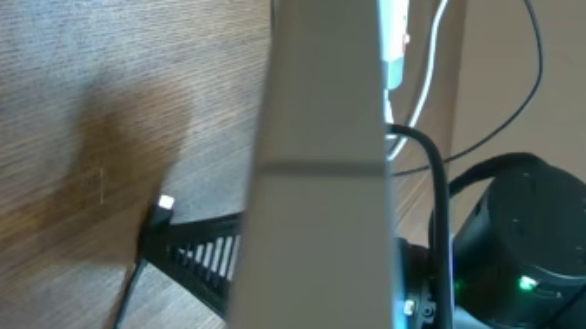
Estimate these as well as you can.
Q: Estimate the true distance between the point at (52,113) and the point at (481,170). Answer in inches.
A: 7.7
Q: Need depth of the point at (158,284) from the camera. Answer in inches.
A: 13.2
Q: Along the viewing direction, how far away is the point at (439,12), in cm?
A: 73.6
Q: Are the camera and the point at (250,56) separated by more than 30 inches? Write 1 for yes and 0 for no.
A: 0
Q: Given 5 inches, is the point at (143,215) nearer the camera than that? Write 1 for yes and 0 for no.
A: 0
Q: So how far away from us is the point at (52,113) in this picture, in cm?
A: 24.7
